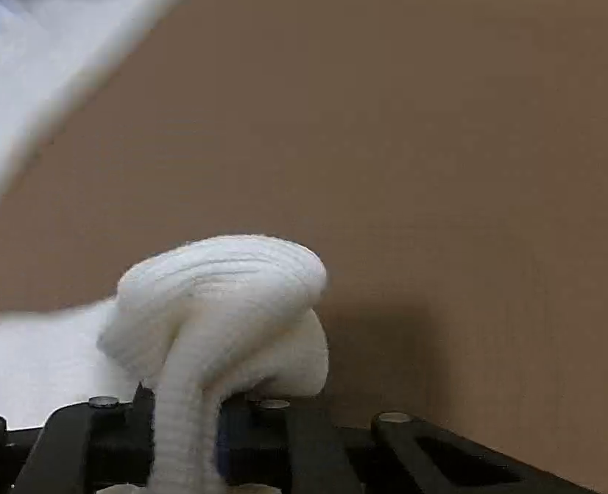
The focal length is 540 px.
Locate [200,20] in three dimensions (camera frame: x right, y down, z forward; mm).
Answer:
(-78, -187, 416)

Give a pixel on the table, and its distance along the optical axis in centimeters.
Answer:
(486,188), 19.5 centimeters

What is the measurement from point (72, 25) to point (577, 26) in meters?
0.483

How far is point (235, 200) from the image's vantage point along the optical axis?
24.8 cm

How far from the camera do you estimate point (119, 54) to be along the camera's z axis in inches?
17.57

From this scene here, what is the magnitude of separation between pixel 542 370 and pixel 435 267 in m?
0.053

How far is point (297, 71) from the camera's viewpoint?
29.9 centimetres

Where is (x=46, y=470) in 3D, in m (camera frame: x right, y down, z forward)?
(-0.035, 0.032, 0.066)

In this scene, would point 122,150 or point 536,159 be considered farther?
point 122,150

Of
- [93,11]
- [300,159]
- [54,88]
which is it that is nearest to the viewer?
[300,159]

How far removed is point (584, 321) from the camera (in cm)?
15.0

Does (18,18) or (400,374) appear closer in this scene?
(400,374)

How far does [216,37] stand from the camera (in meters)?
0.380

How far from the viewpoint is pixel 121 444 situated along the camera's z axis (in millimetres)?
86

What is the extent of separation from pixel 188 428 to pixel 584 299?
12.5 cm

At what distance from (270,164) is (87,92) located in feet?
0.815

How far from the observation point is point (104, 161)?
32.6 centimetres

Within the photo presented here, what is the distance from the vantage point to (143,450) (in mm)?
86
